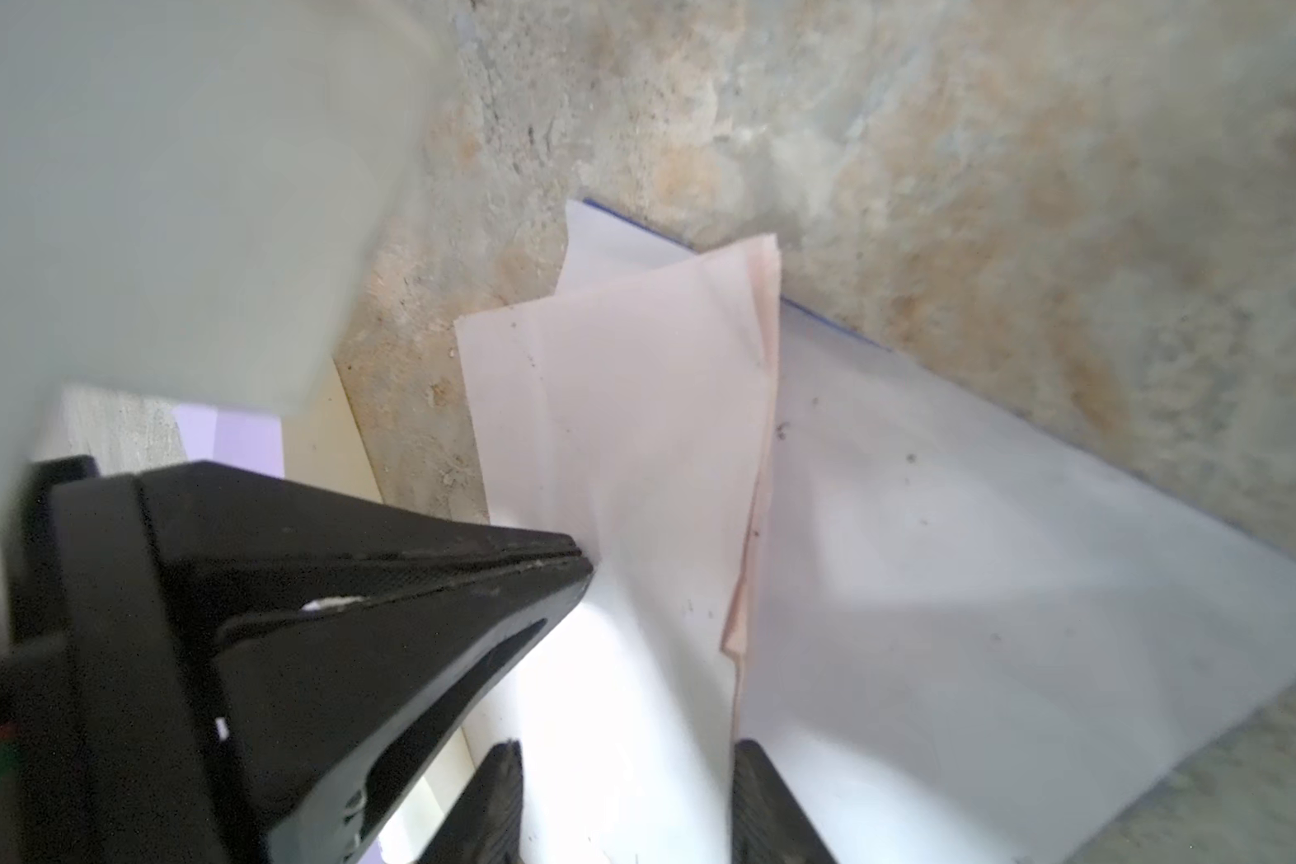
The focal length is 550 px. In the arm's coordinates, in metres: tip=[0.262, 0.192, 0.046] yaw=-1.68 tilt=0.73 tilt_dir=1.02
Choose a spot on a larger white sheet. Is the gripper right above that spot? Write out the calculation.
Larger white sheet: at (1017, 628)
Going straight down, the gripper lands at: (700, 689)
Gap right in the image: about 0.052 m
Gap up in the image: about 0.029 m
Image right, in the arm's axes = (cos(yaw), sin(yaw)) = (cos(-1.68), sin(-1.68)) = (-0.109, -0.994)
Image up, in the arm's axes = (-sin(yaw), cos(yaw)) = (0.994, -0.109)
Move = gap right * image right + gap up * image up = 0.052 * (-0.109, -0.994) + 0.029 * (0.994, -0.109) = (0.023, -0.055) m
Target = tip + move = (0.262, 0.192) + (0.023, -0.055) = (0.285, 0.137) m
Distance to move = sqrt(0.023^2 + (-0.055)^2) = 0.060 m
Lined up (within 0.02 m)? 0.060 >= 0.02, so no
